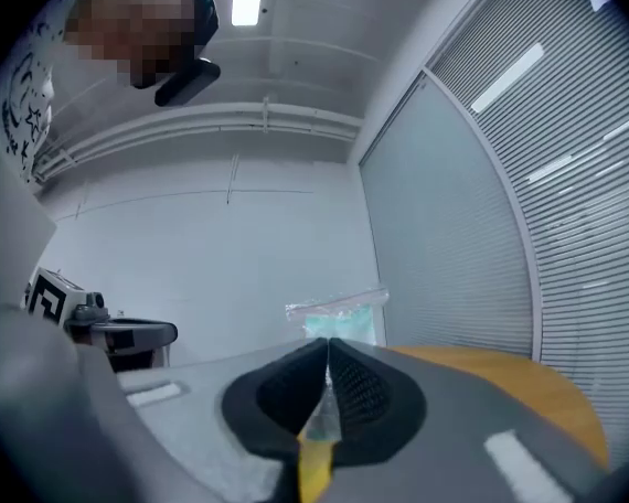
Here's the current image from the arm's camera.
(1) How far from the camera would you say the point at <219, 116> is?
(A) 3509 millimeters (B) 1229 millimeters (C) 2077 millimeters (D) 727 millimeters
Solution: B
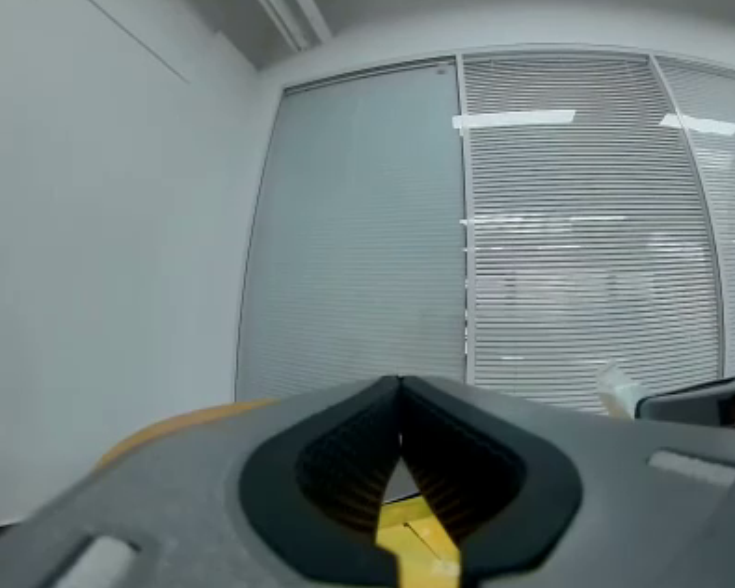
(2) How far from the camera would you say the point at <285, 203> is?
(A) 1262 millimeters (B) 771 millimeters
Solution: A
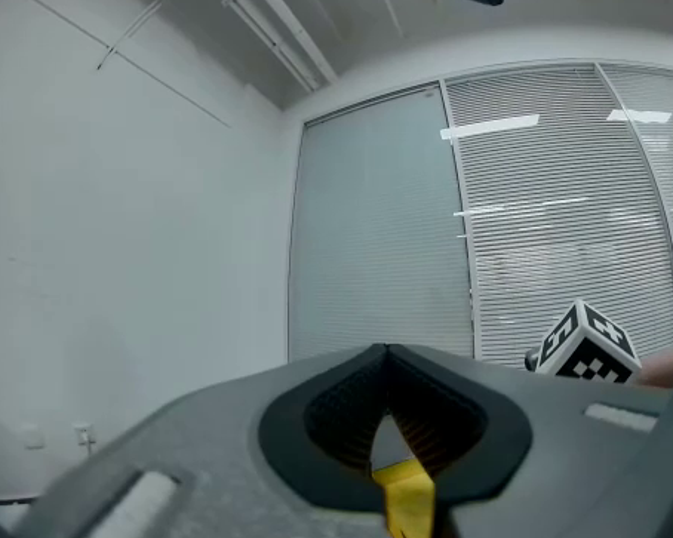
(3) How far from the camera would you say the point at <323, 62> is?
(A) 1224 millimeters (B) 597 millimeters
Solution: A
